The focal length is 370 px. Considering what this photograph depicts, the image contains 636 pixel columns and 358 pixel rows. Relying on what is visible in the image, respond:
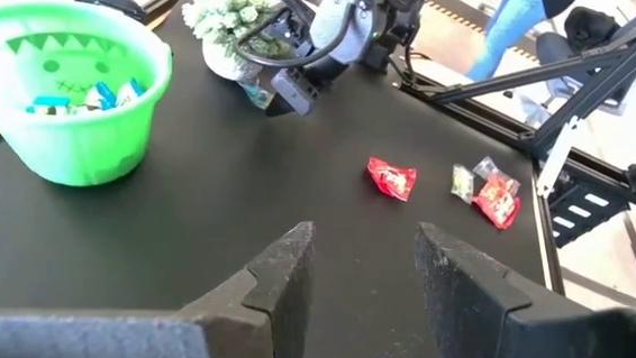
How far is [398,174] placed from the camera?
52.2 cm

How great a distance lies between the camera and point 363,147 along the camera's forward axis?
564 mm

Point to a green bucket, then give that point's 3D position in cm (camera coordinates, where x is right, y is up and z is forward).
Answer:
[70,97], at (-27.7, 9.2, 41.8)

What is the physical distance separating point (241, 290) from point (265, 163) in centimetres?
43.0

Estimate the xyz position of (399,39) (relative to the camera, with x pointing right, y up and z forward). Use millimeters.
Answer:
(142, 243, 626)

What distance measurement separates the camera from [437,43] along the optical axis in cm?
287.3

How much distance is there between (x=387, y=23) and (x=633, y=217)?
2.669m

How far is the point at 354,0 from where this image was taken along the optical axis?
1.096 ft

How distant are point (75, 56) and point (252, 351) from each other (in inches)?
18.10

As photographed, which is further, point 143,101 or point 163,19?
point 163,19

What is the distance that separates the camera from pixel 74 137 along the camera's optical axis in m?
0.315

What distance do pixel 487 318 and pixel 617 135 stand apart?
336.5cm

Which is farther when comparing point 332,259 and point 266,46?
point 266,46

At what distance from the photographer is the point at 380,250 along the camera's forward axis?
17.98 inches

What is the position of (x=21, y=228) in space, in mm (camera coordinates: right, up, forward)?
(-280, -47, 356)

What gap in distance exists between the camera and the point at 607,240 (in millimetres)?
1975

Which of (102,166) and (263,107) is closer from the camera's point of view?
(102,166)

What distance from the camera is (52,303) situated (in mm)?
325
